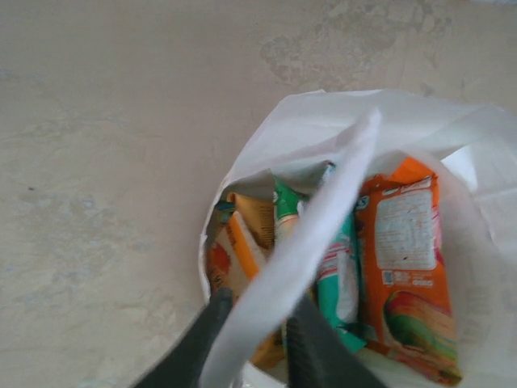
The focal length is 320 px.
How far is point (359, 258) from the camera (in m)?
0.30
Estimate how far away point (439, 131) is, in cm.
21.4
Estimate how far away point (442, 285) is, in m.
0.22
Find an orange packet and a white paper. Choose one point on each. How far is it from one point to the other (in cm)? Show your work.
Orange packet: pixel (405, 307), depth ≈ 24.8 cm
White paper: pixel (465, 141), depth ≈ 21.1 cm
Offset across the image ≈ 12.8 cm
Depth offset = 24.8 - 21.1 = 3.7 cm
Distance = √(offset across the image² + depth offset²) = √(12.8² + 3.7²) = 13.3 cm
